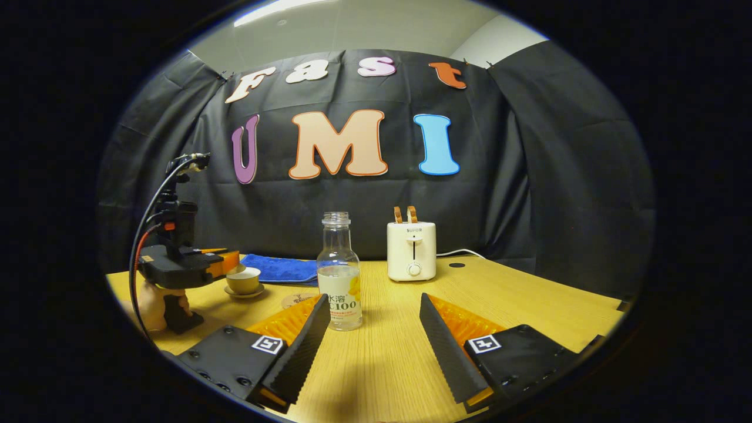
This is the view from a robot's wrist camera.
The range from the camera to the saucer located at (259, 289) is 13.3 in.
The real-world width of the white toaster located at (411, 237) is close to 5.3 in.
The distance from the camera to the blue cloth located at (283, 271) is 18.7 in.
